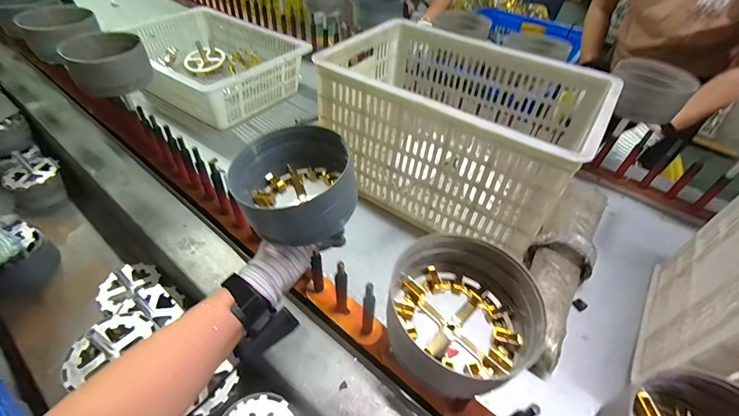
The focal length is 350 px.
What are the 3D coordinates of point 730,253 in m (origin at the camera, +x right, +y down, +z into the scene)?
(0.484, 0.061, 0.480)

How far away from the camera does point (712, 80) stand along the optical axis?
2.958ft

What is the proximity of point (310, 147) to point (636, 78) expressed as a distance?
2.227 feet

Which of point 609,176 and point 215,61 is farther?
point 215,61

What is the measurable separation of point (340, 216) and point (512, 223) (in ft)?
1.062

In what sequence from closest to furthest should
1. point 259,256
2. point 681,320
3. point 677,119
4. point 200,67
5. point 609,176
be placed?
point 259,256 < point 681,320 < point 609,176 < point 677,119 < point 200,67

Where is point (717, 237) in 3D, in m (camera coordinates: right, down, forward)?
(0.517, 0.044, 0.529)

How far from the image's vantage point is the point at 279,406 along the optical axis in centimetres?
50.7

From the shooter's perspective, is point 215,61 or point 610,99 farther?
point 215,61

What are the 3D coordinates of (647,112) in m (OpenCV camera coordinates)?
(0.548, -0.189, 0.698)

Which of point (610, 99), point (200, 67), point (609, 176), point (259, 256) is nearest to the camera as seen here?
point (259, 256)

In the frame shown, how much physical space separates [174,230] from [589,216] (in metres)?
0.819

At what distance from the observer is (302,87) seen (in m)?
1.079

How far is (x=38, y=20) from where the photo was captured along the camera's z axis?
77.3cm

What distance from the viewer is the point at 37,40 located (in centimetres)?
70.0

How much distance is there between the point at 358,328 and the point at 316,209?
250 millimetres

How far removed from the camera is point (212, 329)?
37.0 centimetres

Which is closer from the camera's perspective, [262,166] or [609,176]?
[262,166]

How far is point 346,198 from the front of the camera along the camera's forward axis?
370mm

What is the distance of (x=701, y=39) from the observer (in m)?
0.924

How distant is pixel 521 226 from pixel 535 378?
227mm

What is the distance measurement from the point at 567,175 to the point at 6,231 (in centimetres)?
109.1

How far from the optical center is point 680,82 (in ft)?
2.196
